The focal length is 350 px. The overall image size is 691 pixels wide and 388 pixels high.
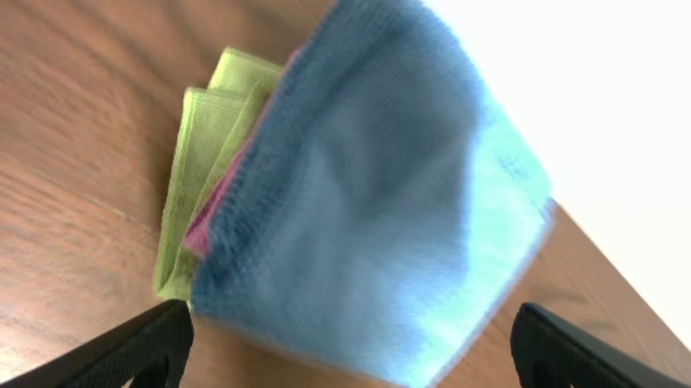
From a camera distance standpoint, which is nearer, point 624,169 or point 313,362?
point 313,362

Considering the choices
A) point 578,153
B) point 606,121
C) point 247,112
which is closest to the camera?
point 247,112

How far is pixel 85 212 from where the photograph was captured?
15.8 centimetres

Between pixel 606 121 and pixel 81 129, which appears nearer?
pixel 81 129

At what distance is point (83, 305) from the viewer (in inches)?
6.13

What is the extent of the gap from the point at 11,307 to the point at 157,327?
0.115 metres

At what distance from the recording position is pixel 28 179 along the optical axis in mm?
148

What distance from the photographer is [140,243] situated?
0.169 metres

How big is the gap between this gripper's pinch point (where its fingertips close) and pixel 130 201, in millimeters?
130

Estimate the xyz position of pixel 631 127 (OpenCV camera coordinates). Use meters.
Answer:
(0.233, -0.056, 0.285)

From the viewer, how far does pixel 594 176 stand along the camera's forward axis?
34.5cm

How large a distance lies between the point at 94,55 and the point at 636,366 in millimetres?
219

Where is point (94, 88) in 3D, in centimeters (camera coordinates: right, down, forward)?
(-11.8, -5.0, 16.2)

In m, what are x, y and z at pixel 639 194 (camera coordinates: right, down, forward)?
(0.292, -0.001, 0.348)

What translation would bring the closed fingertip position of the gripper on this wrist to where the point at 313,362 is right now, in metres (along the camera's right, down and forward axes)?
(-0.020, 0.068, 0.116)

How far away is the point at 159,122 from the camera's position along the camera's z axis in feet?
0.576

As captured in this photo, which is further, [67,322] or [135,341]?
[67,322]

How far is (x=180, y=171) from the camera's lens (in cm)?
17.4

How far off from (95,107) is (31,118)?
2.4 cm

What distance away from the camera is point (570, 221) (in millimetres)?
384

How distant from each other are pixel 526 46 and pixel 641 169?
17.5 cm

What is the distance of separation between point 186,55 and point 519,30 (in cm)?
22.5

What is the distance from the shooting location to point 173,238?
0.168 metres

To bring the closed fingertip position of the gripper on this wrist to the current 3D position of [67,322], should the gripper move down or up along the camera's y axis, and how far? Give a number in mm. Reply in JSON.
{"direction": "down", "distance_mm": 23}

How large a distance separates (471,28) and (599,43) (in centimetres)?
8.7

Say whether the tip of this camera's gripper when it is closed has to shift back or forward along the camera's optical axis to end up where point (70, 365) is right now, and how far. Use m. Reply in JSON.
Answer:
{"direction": "back", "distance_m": 0.036}

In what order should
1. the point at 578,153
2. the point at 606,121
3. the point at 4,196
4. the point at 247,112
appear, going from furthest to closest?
the point at 578,153 > the point at 606,121 > the point at 247,112 > the point at 4,196
